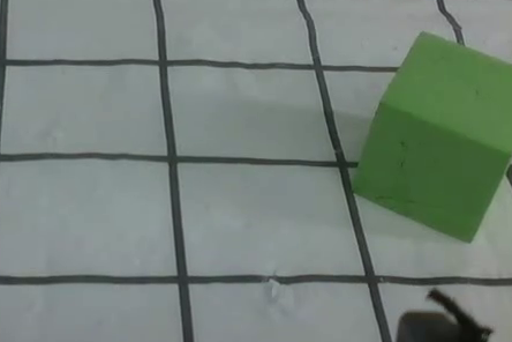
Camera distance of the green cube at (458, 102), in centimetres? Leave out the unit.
26.3
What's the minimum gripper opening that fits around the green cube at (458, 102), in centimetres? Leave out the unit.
3.4
